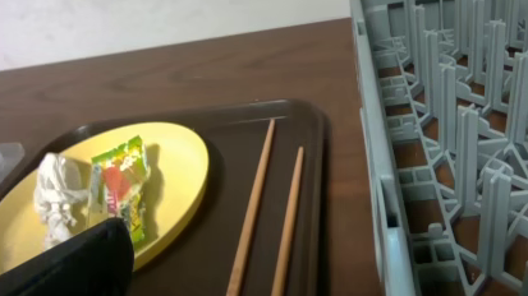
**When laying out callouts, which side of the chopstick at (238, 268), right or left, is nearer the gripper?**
Right.

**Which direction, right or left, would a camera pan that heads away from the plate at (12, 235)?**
Right.

